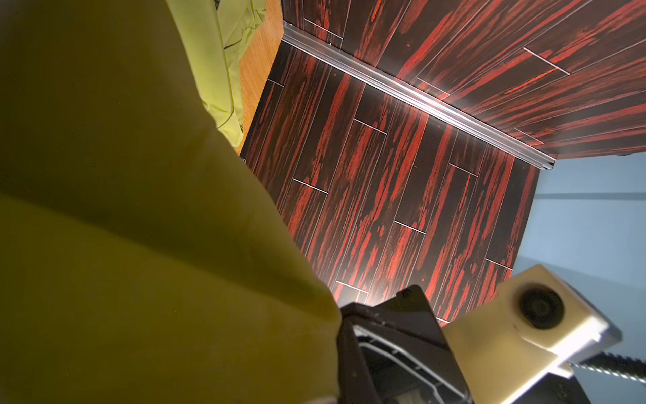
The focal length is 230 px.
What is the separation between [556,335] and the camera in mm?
112

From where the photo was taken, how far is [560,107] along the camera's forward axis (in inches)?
20.92

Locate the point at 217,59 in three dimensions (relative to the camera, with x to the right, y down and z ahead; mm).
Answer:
(-128, -153, 251)

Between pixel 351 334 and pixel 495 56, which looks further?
pixel 495 56

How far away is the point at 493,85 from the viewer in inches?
21.65

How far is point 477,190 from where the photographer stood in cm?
74.7

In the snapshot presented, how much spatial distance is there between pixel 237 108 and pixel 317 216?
0.370 m

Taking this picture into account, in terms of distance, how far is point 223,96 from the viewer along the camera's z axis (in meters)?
0.292

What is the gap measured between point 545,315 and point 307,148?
62.5 centimetres

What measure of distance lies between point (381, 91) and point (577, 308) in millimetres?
703

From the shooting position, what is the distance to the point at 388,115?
2.315 ft

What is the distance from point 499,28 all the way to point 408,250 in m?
0.537

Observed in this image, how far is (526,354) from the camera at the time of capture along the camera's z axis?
123 mm

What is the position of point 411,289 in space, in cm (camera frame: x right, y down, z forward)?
(6.0, 5.9, 17.5)

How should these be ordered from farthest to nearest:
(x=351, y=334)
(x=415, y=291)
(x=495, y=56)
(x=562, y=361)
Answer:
1. (x=495, y=56)
2. (x=415, y=291)
3. (x=562, y=361)
4. (x=351, y=334)

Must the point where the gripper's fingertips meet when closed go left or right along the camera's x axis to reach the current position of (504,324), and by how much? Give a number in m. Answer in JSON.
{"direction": "right", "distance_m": 0.101}

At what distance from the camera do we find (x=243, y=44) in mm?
340

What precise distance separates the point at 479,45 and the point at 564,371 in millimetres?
549

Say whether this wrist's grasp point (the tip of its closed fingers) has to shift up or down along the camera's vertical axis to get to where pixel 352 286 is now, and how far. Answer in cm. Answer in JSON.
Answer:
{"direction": "down", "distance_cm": 18.0}

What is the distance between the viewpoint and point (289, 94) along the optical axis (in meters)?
0.667

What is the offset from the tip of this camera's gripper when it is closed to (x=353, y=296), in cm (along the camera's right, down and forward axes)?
(6.4, 21.1, 61.1)

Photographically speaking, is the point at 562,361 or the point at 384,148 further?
the point at 384,148

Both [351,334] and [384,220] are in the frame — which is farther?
[384,220]

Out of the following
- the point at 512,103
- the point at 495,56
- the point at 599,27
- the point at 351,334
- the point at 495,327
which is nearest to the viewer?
the point at 351,334

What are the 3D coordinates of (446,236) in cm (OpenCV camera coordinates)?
(36.5, 9.2, 73.6)

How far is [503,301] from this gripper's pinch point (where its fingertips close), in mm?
108

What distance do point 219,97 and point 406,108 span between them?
1.929 feet
